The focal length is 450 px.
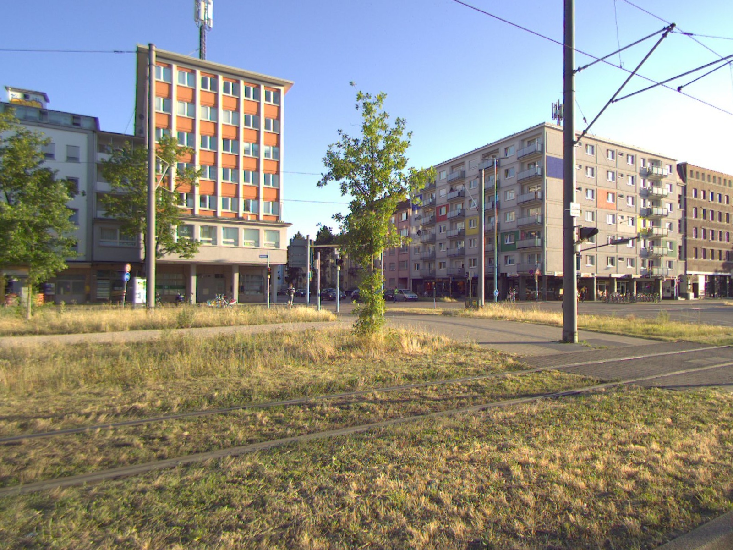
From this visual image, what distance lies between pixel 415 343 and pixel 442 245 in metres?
62.9

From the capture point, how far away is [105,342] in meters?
11.4

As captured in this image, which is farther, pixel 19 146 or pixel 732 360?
pixel 19 146

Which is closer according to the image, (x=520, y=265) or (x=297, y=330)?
(x=297, y=330)

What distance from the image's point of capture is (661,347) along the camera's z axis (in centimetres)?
1070

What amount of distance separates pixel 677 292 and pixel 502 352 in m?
74.6

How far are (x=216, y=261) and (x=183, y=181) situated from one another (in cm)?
1424

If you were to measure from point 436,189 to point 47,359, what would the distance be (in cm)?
6865

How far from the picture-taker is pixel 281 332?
1166cm

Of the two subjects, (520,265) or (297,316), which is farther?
(520,265)

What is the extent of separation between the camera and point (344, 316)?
18.1m

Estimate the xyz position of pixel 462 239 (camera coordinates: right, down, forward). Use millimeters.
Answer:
(14552, -5188, 67246)

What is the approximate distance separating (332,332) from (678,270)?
247 feet

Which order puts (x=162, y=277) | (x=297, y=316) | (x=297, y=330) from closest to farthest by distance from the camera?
(x=297, y=330), (x=297, y=316), (x=162, y=277)

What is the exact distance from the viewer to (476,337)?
424 inches

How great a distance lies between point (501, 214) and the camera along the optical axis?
197 ft

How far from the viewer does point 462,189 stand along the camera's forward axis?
67.5 m

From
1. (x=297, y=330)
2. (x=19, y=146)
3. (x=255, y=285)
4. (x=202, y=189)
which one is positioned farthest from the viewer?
(x=255, y=285)

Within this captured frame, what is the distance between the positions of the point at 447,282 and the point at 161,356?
56358 millimetres

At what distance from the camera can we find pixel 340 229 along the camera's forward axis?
419 inches

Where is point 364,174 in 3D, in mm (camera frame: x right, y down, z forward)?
(-30, -2198, 10322)

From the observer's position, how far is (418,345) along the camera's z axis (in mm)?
10296

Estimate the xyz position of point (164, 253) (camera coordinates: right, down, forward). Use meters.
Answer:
(-18.69, -1.89, 42.92)
